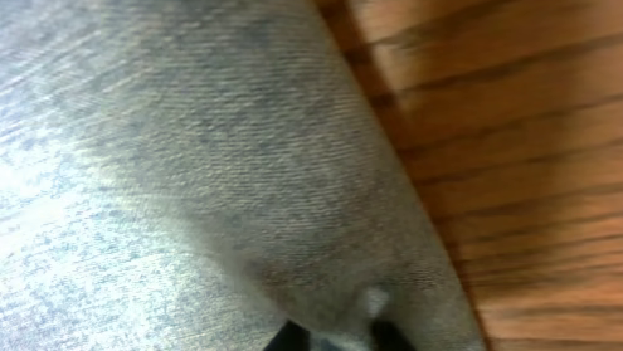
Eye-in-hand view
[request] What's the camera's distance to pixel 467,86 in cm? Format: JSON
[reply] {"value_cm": 7.3}
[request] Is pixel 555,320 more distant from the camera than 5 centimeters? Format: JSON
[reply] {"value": true}
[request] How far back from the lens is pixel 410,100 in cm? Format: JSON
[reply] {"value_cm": 7.6}
